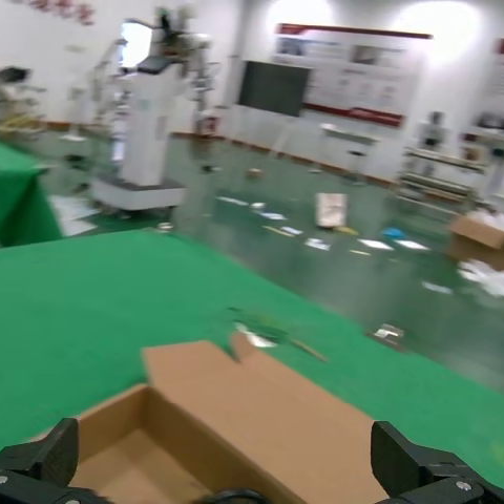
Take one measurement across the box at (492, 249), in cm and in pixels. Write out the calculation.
Physical size ~ 31.4 cm
Edge pixels: (489, 264), (499, 228)
Size in the image = sqrt((499 - 489)**2 + (264 - 228)**2) = 37 px
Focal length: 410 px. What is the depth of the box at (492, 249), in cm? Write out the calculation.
Distance from the camera = focal length * physical size / size in the image = 410 * 31.4 / 37 = 347.9 cm
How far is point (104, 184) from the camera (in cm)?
318.4
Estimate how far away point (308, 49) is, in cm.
634.1
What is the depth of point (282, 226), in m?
3.73
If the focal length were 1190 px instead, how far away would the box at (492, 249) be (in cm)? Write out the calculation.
Distance from the camera = focal length * physical size / size in the image = 1190 * 31.4 / 37 = 1009.9 cm
